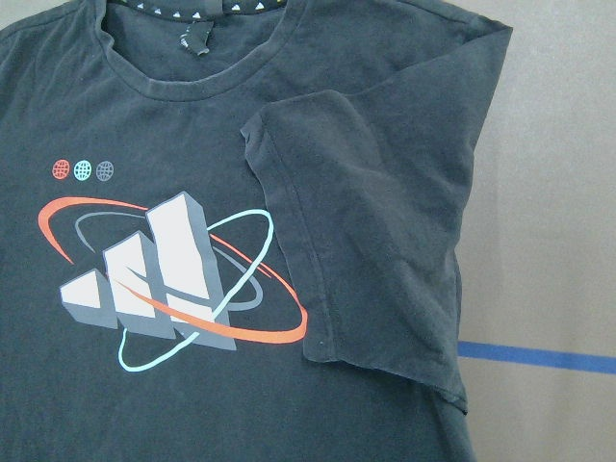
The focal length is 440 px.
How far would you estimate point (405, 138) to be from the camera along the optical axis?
0.310 m

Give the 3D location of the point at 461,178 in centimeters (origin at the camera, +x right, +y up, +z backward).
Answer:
(10.0, 3.3, -29.2)

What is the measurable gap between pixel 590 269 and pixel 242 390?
243 millimetres

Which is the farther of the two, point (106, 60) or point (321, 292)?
point (106, 60)

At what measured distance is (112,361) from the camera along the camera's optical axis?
0.351 metres

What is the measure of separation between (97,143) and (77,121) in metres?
0.033

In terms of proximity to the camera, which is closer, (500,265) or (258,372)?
(500,265)

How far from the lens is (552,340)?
274mm

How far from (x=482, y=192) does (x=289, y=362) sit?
0.578ft

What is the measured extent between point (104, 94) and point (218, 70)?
11.0 centimetres

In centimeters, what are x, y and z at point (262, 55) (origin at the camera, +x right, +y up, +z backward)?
(-3.7, 13.8, -35.2)

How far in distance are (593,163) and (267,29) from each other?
0.258 m

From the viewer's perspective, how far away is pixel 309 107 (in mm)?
319

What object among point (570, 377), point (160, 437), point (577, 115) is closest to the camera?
point (570, 377)

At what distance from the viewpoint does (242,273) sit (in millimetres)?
332

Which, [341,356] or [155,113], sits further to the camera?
[155,113]

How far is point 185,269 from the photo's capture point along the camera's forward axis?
345 mm

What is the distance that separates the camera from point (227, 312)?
0.330 m

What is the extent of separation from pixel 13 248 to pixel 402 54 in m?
0.367

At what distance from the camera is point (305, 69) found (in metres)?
0.345

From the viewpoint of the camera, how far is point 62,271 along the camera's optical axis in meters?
0.377

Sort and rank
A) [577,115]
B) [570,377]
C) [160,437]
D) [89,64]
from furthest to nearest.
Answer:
[89,64] > [160,437] > [577,115] > [570,377]

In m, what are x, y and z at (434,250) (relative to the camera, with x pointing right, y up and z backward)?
(0.077, -0.013, -0.274)
